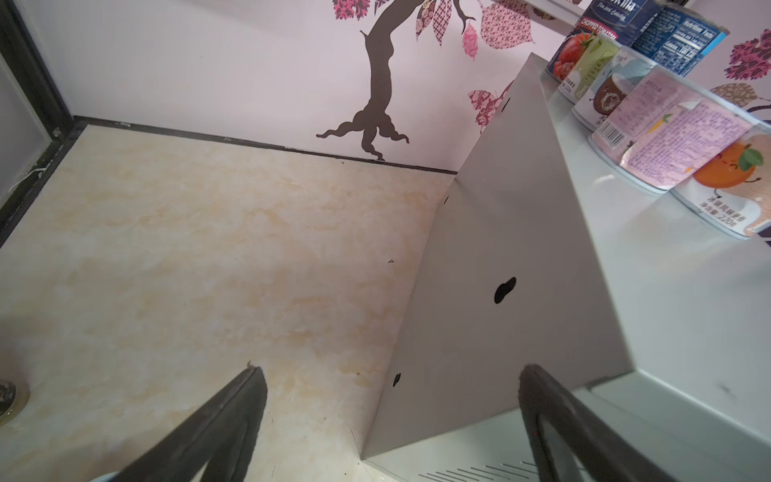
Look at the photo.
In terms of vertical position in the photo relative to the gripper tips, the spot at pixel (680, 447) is further down.
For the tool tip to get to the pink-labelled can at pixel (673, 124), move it 20 cm to the right, 6 cm up and 14 cm forward.
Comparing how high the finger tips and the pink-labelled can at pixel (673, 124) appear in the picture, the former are lower.
